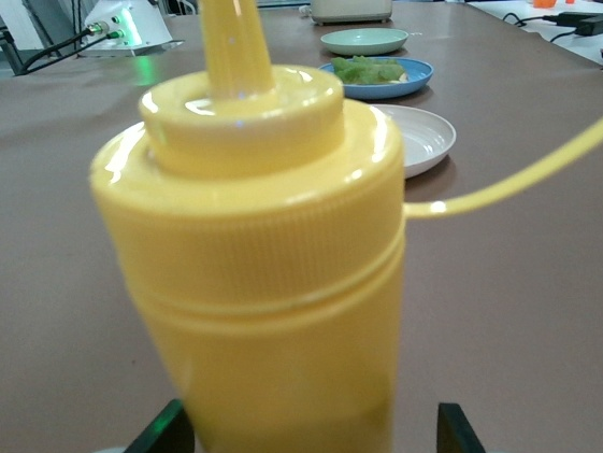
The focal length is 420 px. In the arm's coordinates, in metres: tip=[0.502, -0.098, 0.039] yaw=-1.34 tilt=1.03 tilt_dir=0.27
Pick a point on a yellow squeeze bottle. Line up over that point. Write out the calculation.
Yellow squeeze bottle: at (252, 198)
Spot straight below the gripper: (319, 411)
Error right in the image ≈ -0.001 m
Error up in the image ≈ -0.022 m, ignoring height (the point only appears above the landing spot because of the viewpoint)
Image right, in the arm's axes = (cos(yaw), sin(yaw)) = (cos(-1.34), sin(-1.34)) = (0.229, -0.973)
Image up, in the arm's axes = (-sin(yaw), cos(yaw)) = (0.973, 0.229)
Move = error right · image right + error up · image up = -0.001 · (0.229, -0.973) + (-0.022) · (0.973, 0.229) = (-0.022, -0.004) m
Target = tip + move = (0.502, -0.098) + (-0.022, -0.004) = (0.480, -0.102) m
Length of the move = √((-0.022)² + (-0.004)²) = 0.022 m
Already lined up (within 0.02 m)? 0.022 ≥ 0.02, so no
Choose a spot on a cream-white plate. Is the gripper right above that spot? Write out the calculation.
Cream-white plate: at (428, 133)
Spot straight below the gripper: (319, 411)
Error right in the image ≈ 0.110 m
Error up in the image ≈ 0.384 m
Image right, in the arm's axes = (cos(yaw), sin(yaw)) = (cos(-1.34), sin(-1.34)) = (0.229, -0.973)
Image up, in the arm's axes = (-sin(yaw), cos(yaw)) = (0.973, 0.229)
Move = error right · image right + error up · image up = 0.110 · (0.229, -0.973) + 0.384 · (0.973, 0.229) = (0.399, -0.019) m
Target = tip + move = (0.502, -0.098) + (0.399, -0.019) = (0.901, -0.117) m
Length of the move = √(0.399² + (-0.019)²) = 0.399 m
Lined up (within 0.02 m)? 0.399 ≥ 0.02, so no
